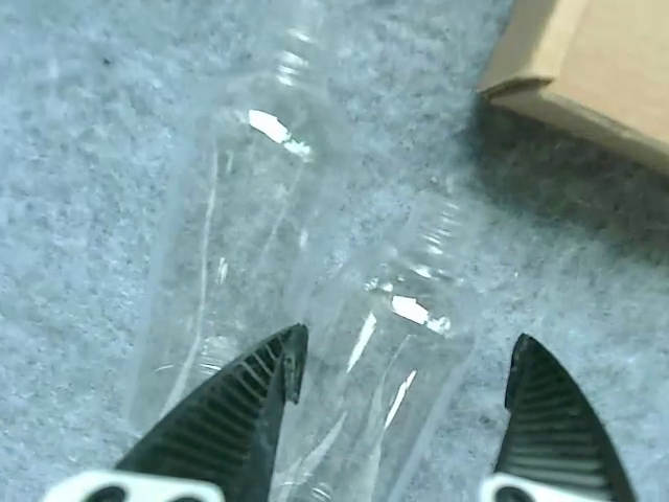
Which one's nearer, the cardboard box at (597,63) or the spot at (203,283)? Tell me briefly. The cardboard box at (597,63) is the nearer one.
How far away does the spot at (340,286) sit from the point where this was shot (cm)? Tell me briefly. 14.3 centimeters from the camera.
Camera-to-spot at (231,234) range (cm)? Tell me briefly. The camera is 14.1 centimeters from the spot at (231,234).
Guess how far the spot at (518,328) is from the lens. Answer in cm. Tell me briefly. The camera is 14.3 centimeters from the spot at (518,328).
How far away does the spot at (506,134) sit from the point where this was shot (cm)? Tell me briefly. Somewhere near 12.8 centimeters.
